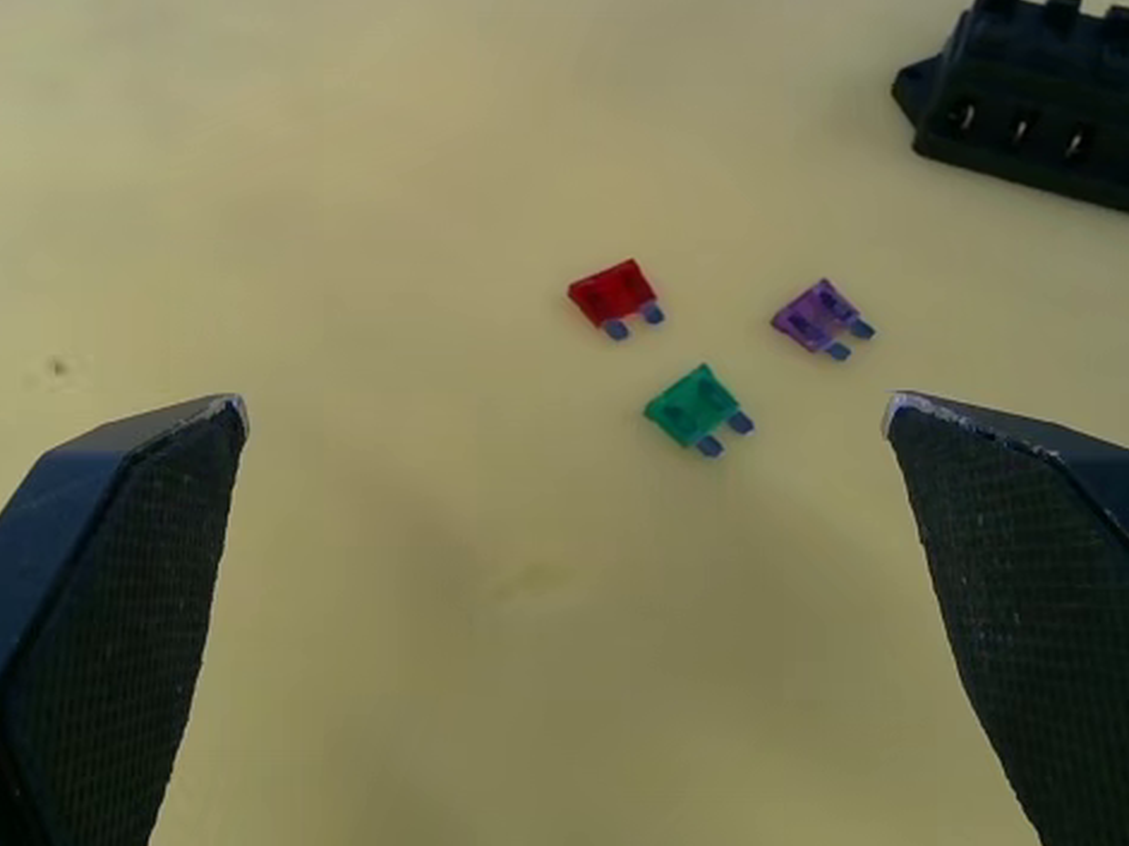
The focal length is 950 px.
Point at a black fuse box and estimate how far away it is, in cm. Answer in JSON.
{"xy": [1079, 116], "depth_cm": 24.2}
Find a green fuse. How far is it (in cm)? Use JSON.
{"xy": [696, 406], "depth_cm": 21.0}
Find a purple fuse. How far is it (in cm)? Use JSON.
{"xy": [818, 312], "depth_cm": 22.5}
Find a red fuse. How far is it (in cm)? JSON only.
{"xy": [617, 293], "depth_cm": 23.0}
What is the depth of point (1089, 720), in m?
0.07
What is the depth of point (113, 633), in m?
0.07
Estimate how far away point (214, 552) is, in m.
0.09
